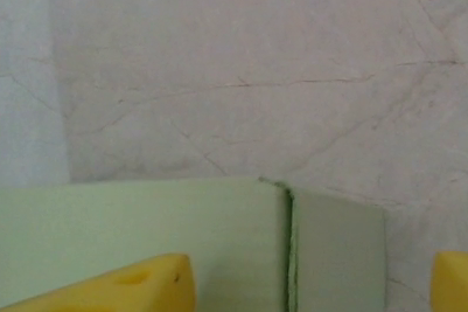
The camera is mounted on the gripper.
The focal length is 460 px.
does the gripper's pointing line pass within 2 centimeters of the box at (x=111, y=254) no
Estimate the distance from the camera to the box at (x=111, y=254). Answer in cm. 10.8 centimeters
